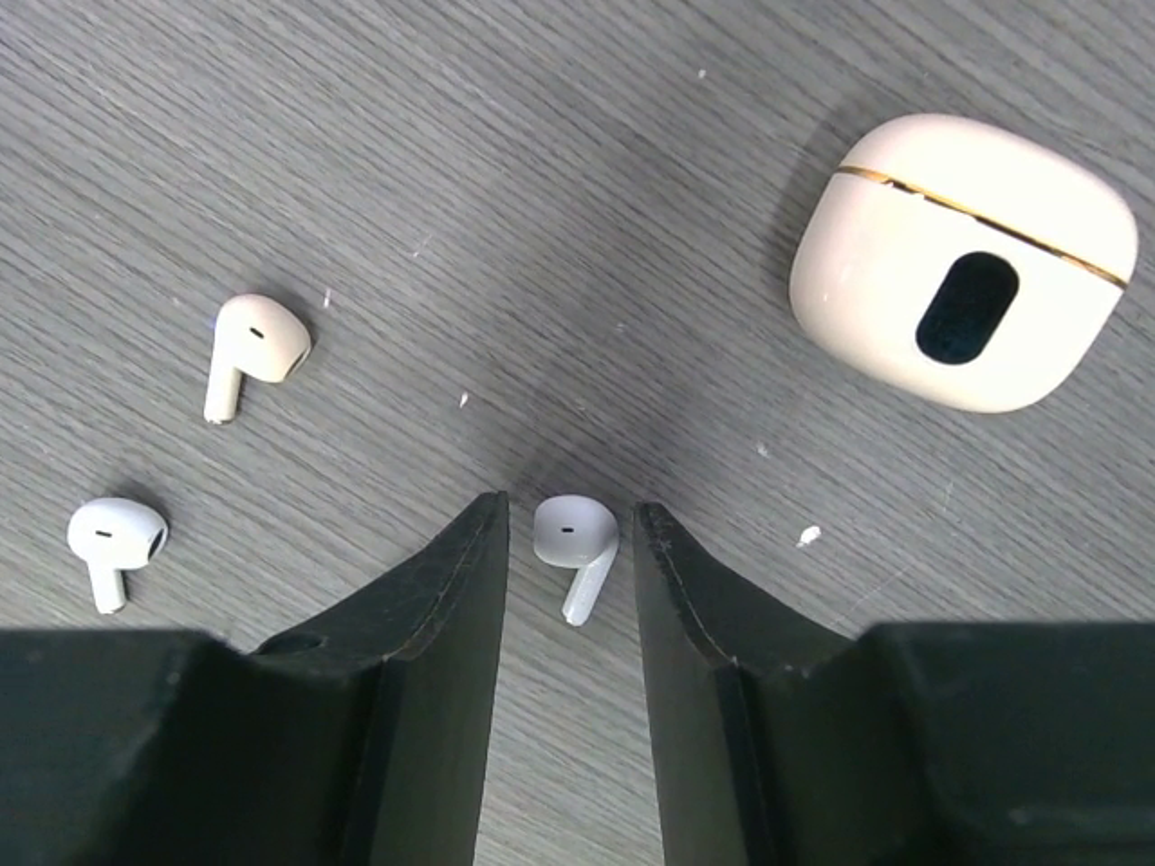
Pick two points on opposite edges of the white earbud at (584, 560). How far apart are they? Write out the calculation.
Actual span ≈ 1.5 cm
Endpoints: (542, 560), (612, 560)
Span in the image = 612 - 542 = 70 px
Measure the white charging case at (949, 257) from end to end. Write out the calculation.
Actual span ≈ 5.1 cm
Endpoints: (823, 194), (1097, 331)
Span in the image = √((1097 - 823)² + (331 - 194)²) = 306 px
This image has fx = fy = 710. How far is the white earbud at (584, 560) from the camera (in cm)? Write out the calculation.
Depth = focal length × actual span / span in the image = 710 × 1.5 / 70 = 15.2 cm
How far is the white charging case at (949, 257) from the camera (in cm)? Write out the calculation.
Depth = focal length × actual span / span in the image = 710 × 5.1 / 306 = 11.8 cm
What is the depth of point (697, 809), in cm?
6.9
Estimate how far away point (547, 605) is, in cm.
16.1
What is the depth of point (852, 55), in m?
0.126
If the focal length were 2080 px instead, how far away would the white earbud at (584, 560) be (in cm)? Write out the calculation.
Depth = focal length × actual span / span in the image = 2080 × 1.5 / 70 = 44.6 cm
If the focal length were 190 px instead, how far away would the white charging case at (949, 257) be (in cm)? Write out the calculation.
Depth = focal length × actual span / span in the image = 190 × 5.1 / 306 = 3.2 cm
